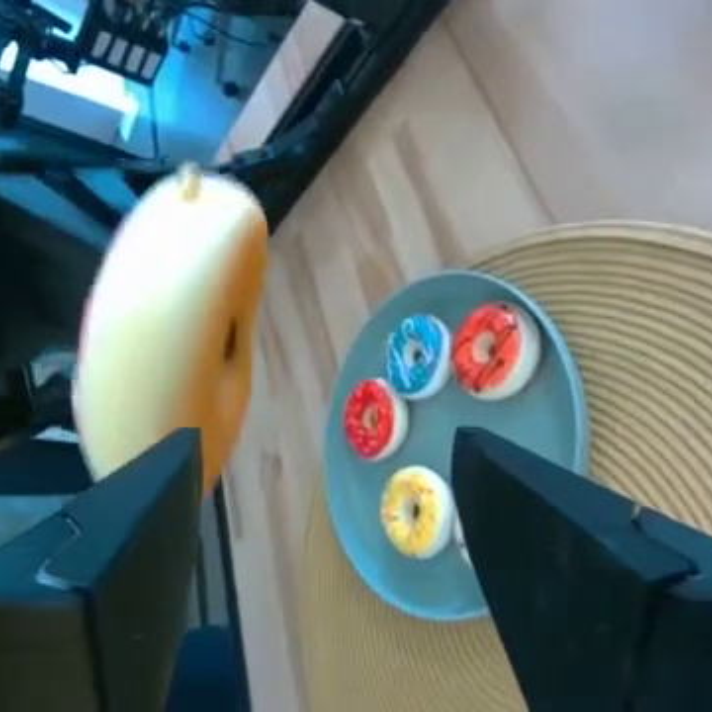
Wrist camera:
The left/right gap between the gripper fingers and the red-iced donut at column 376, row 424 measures five centimetres to the right.
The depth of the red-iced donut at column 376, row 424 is thirty-nine centimetres.
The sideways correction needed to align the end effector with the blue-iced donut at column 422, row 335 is seven centimetres to the right.
